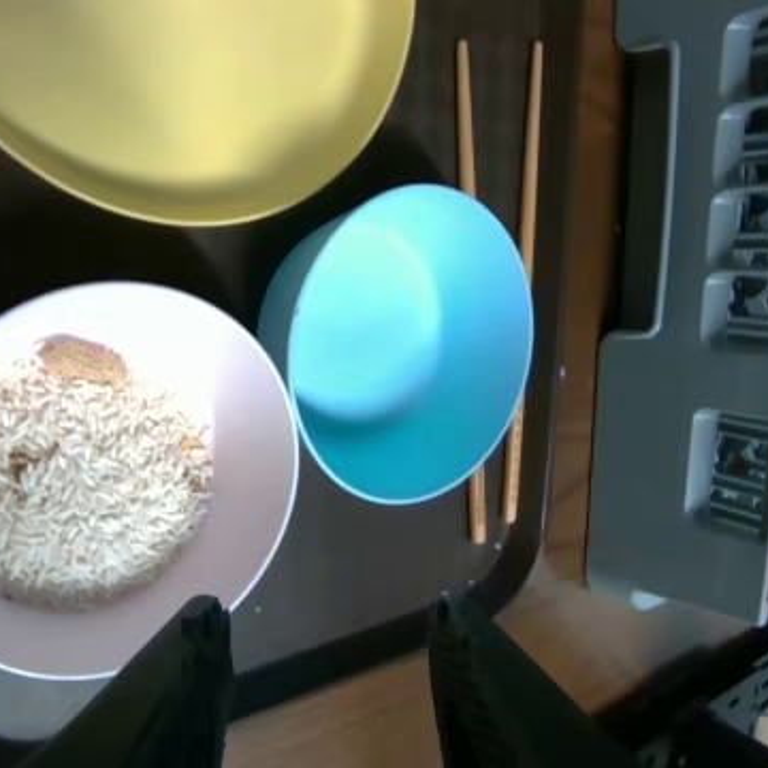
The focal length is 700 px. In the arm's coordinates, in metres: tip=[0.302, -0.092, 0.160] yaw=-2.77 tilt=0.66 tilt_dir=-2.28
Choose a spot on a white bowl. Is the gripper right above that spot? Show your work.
White bowl: pixel (173, 333)
Spot straight below the gripper: (43, 421)
Gap right in the image ≈ 0.041 m
Gap up in the image ≈ 0.027 m
Image right, in the arm's axes = (cos(yaw), sin(yaw)) = (cos(-2.77), sin(-2.77)) = (-0.932, -0.363)
Image up, in the arm's axes = (-sin(yaw), cos(yaw)) = (0.363, -0.932)
Move = gap right × image right + gap up × image up = 0.041 × (-0.932, -0.363) + 0.027 × (0.363, -0.932) = (-0.028, -0.040) m
Goal = tip + move = (0.302, -0.092) + (-0.028, -0.040) = (0.274, -0.132) m
Distance to move = √((-0.028)² + (-0.040)²) = 0.049 m
Lined up (within 0.02 m)? 0.049 ≥ 0.02, so no
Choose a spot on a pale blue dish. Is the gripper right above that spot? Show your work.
Pale blue dish: pixel (395, 310)
Spot straight below the gripper: (43, 421)
Gap right in the image ≈ 0.150 m
Gap up in the image ≈ 0.033 m
Image right, in the arm's axes = (cos(yaw), sin(yaw)) = (cos(-2.77), sin(-2.77)) = (-0.932, -0.363)
Image up, in the arm's axes = (-sin(yaw), cos(yaw)) = (0.363, -0.932)
Move = gap right × image right + gap up × image up = 0.150 × (-0.932, -0.363) + 0.033 × (0.363, -0.932) = (-0.128, -0.085) m
Goal = tip + move = (0.302, -0.092) + (-0.128, -0.085) = (0.174, -0.177) m
Distance to move = √((-0.128)² + (-0.085)²) = 0.154 m
Lined up (within 0.02 m)? 0.154 ≥ 0.02, so no
